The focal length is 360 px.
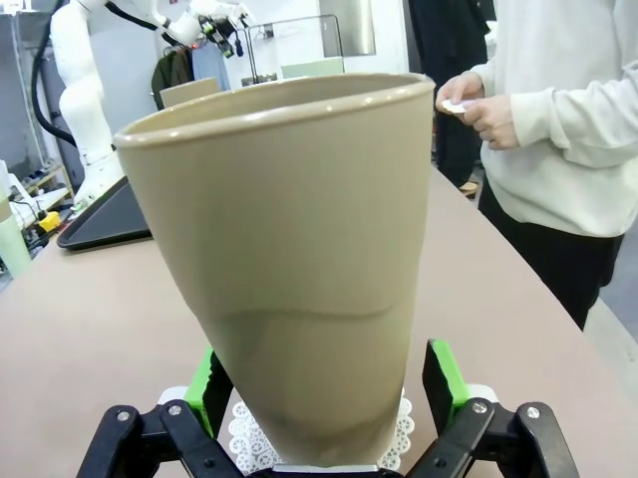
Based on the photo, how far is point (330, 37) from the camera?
3.687m

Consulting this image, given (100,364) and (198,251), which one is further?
(100,364)

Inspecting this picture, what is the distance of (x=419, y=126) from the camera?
7.0 cm

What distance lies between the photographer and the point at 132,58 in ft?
11.401

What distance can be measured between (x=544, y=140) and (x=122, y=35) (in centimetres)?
463.5

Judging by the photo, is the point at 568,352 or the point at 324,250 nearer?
the point at 324,250

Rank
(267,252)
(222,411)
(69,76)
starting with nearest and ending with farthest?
(267,252), (222,411), (69,76)

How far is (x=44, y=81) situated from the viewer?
11.967 ft

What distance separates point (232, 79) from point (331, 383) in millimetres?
4358

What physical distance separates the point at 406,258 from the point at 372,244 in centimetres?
1.4

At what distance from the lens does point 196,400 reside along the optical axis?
0.099 meters

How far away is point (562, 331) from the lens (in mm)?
198

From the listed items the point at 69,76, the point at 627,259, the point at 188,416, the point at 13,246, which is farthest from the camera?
the point at 627,259

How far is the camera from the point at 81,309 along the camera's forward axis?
0.961 feet

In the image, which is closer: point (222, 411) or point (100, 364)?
point (222, 411)

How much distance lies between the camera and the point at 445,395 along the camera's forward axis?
0.345 feet

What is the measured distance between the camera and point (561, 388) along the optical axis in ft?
0.532

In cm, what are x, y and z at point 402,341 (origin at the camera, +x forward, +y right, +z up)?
(10.1, 2.4, -2.7)

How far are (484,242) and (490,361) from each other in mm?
139

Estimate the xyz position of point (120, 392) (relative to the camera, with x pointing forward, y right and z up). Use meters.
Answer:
(0.203, -0.136, -0.098)

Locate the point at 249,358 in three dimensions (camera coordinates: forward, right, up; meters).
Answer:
(0.092, -0.019, -0.030)

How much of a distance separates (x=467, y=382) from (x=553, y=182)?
0.413 m

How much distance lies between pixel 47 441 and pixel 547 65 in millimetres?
687
